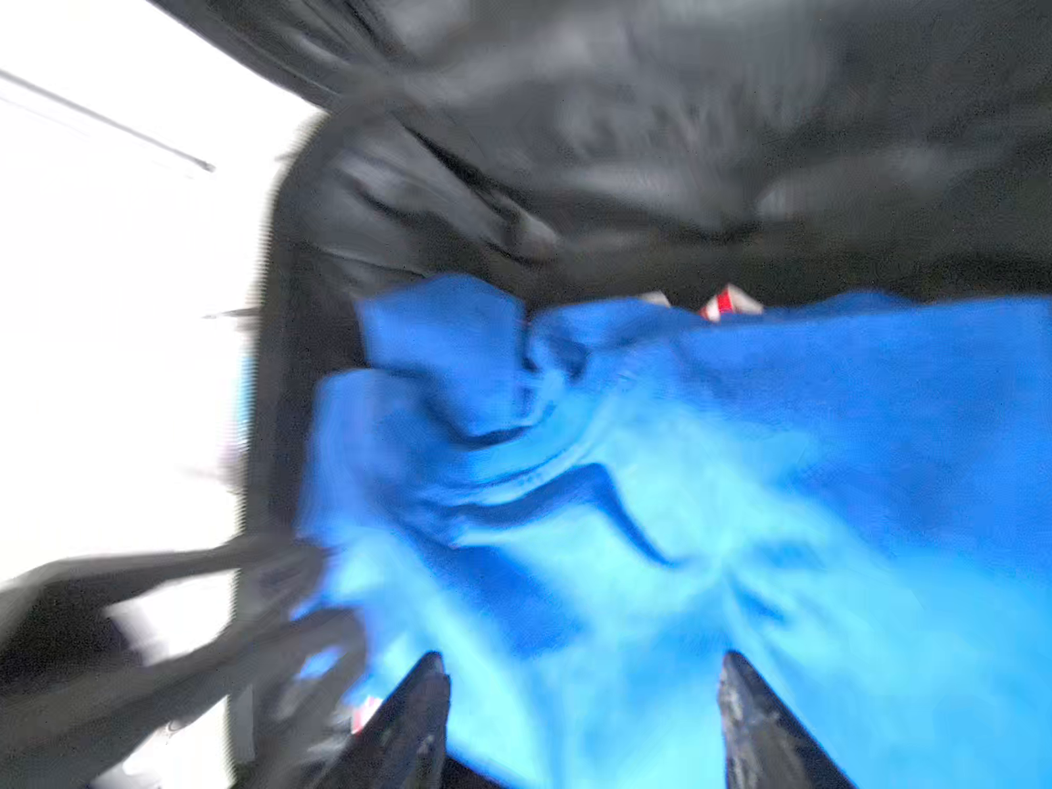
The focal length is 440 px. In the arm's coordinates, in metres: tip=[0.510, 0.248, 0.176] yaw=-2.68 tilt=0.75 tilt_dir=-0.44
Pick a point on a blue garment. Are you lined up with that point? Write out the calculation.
Blue garment: pixel (610, 491)
Spot straight below the gripper: (673, 590)
Error right in the image ≈ -0.024 m
Error up in the image ≈ 0.033 m
Image right, in the arm's axes = (cos(yaw), sin(yaw)) = (cos(-2.68), sin(-2.68)) = (-0.895, -0.445)
Image up, in the arm's axes = (-sin(yaw), cos(yaw)) = (0.445, -0.895)
Move = error right × image right + error up × image up = -0.024 × (-0.895, -0.445) + 0.033 × (0.445, -0.895) = (0.036, -0.019) m
New position = tip + move = (0.510, 0.248) + (0.036, -0.019) = (0.546, 0.229) m
Distance to move = √(0.036² + (-0.019)²) = 0.041 m
Lined up (within 0.02 m)? 0.041 ≥ 0.02, so no
